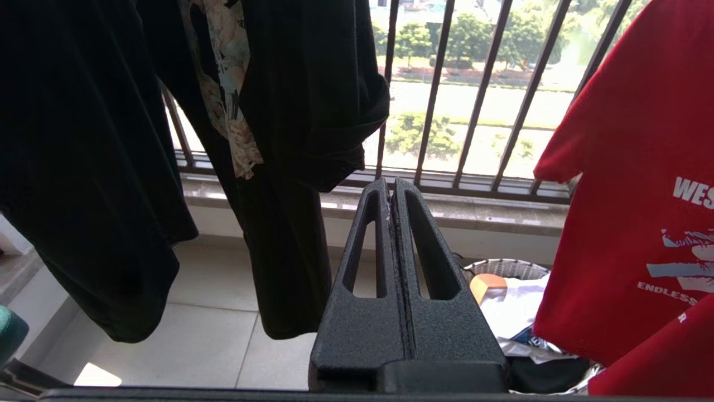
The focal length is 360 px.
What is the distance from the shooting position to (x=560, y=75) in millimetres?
968

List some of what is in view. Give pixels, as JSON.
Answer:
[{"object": "black T-shirt", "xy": [139, 139]}]

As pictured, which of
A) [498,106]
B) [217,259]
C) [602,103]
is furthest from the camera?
[217,259]

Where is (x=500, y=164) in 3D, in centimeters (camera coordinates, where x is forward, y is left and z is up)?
(116.7, -46.7, 12.5)

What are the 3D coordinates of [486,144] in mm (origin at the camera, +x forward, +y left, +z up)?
(1150, -417, 187)

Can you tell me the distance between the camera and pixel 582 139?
0.528m

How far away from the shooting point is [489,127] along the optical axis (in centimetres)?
110.3

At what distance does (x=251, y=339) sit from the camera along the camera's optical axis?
47.59 inches

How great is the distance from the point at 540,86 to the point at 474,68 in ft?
0.639

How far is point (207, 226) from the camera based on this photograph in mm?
1362

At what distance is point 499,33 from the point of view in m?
0.896

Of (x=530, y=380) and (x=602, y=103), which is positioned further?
(x=530, y=380)

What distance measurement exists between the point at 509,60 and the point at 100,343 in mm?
1542

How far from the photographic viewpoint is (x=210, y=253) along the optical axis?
144.8 centimetres

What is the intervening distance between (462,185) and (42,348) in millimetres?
1490

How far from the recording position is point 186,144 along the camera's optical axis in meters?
1.260

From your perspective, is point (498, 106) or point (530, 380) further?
point (498, 106)

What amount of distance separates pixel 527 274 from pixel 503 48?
605mm
